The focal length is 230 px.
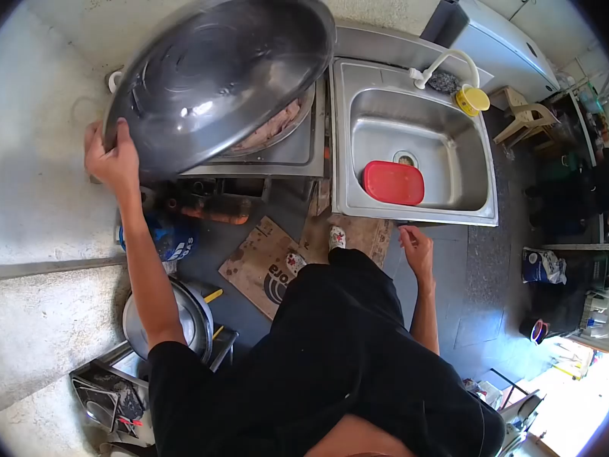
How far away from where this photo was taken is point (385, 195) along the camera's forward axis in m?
0.77

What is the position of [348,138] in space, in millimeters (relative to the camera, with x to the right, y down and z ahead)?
(127, -260, 631)

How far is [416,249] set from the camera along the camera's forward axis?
489 mm

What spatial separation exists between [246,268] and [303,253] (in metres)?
0.38

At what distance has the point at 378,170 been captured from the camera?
78.5 centimetres

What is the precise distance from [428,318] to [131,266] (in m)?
0.57

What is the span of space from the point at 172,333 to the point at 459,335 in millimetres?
2005

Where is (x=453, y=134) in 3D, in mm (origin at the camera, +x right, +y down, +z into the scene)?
(618, -391, 766)

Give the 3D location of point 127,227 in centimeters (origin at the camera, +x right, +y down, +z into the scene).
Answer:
(-25.0, -0.3, 26.1)

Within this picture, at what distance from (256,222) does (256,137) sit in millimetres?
878

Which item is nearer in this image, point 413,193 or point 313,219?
point 413,193

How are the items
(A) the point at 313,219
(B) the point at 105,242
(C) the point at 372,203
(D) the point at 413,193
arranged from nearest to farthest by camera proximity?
1. (C) the point at 372,203
2. (D) the point at 413,193
3. (B) the point at 105,242
4. (A) the point at 313,219

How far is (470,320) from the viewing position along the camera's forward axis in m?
1.46

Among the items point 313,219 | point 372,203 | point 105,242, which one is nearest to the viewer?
point 372,203

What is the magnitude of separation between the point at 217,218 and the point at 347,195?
3.194 ft

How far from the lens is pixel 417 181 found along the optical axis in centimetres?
78.2

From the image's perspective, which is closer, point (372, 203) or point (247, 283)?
point (372, 203)

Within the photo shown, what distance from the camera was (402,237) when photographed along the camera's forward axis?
532mm

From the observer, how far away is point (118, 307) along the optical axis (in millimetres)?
799

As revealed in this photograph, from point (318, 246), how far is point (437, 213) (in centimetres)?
83.5

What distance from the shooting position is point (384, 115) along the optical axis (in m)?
0.78

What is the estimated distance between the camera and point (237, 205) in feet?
4.32
